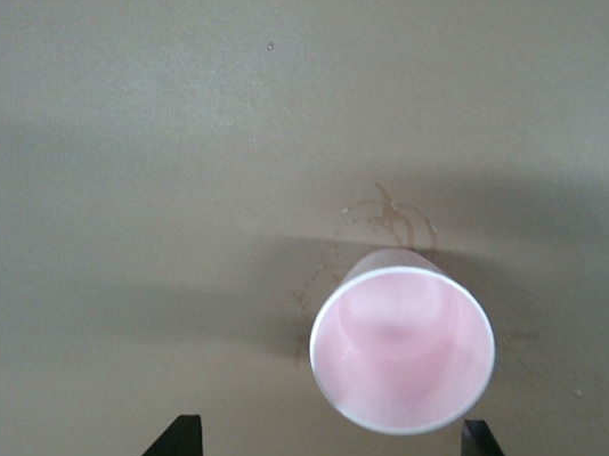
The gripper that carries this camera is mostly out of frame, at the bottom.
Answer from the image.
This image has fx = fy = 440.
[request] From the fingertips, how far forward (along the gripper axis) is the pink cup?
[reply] ~0.102 m
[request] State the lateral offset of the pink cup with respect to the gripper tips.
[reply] Right 0.034 m
